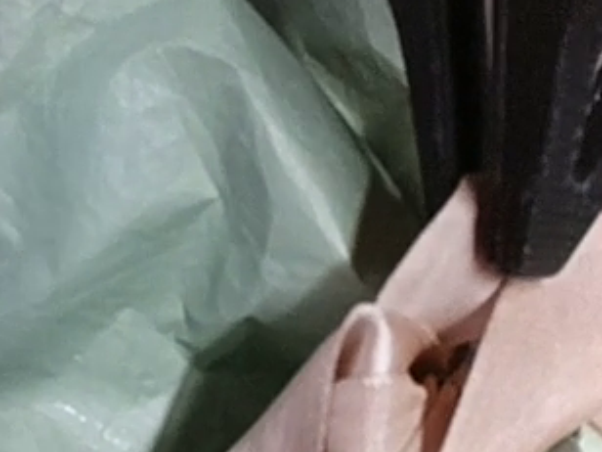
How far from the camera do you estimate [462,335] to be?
0.092 metres

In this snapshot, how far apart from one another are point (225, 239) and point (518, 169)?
0.048 metres

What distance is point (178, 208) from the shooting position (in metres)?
0.104

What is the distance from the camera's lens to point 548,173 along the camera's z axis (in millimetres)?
81

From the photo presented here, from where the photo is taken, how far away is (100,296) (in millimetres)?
104

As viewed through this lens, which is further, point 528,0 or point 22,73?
point 22,73

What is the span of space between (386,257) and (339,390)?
32mm

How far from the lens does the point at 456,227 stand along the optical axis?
90 millimetres

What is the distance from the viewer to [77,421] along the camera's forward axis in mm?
107

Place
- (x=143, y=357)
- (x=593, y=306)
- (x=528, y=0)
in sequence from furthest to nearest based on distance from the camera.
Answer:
1. (x=143, y=357)
2. (x=593, y=306)
3. (x=528, y=0)

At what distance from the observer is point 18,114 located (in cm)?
9.4

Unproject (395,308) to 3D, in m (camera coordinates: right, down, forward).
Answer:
(0.013, 0.011, 0.089)

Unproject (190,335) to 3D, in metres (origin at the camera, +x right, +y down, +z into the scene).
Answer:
(-0.020, 0.019, 0.114)

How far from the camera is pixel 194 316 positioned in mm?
112

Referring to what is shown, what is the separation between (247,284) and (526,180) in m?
0.048

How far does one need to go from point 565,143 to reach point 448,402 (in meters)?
0.037

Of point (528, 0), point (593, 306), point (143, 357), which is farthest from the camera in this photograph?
point (143, 357)

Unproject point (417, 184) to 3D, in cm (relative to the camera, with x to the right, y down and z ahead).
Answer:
(2.3, -0.8, 12.7)

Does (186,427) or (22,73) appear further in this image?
(186,427)

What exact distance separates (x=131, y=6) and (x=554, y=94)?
0.211ft

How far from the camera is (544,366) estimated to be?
0.086 m

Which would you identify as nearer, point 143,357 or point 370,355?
point 370,355

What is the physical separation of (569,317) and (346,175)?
42mm
